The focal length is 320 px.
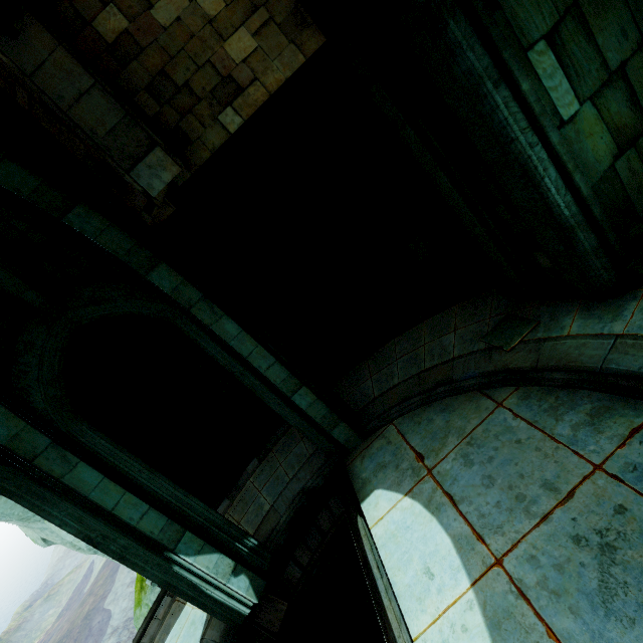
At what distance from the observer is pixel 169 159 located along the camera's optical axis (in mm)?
4996

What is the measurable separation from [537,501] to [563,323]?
309 centimetres

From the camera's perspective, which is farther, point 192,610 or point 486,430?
point 192,610

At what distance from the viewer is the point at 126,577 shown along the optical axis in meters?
41.6

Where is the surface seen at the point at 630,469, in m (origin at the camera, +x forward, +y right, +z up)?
(3.54, 3.40, -1.63)

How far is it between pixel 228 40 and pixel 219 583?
9.29 meters

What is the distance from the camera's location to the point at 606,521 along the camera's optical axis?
133 inches

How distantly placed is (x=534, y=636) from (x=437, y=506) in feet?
5.67

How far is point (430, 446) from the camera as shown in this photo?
18.7ft

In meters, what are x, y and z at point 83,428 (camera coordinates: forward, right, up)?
(5.38, -3.98, -1.79)

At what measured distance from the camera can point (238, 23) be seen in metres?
5.23

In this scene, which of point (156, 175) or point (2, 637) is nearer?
point (156, 175)

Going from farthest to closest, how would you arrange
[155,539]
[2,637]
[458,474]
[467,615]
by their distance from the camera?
1. [2,637]
2. [155,539]
3. [458,474]
4. [467,615]

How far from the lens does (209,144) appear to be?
18.1 feet

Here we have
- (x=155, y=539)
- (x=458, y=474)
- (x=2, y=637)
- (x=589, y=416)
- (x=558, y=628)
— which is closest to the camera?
(x=558, y=628)

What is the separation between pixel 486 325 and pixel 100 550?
26.4 ft

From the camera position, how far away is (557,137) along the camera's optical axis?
4.38 meters

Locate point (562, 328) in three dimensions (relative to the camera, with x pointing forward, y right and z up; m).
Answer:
(5.46, 4.09, -0.11)

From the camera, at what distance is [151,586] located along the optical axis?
9.64 m

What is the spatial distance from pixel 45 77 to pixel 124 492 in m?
6.31

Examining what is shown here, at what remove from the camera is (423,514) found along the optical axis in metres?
4.87

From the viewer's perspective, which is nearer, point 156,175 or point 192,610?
point 156,175

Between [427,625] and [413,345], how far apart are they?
5593 millimetres
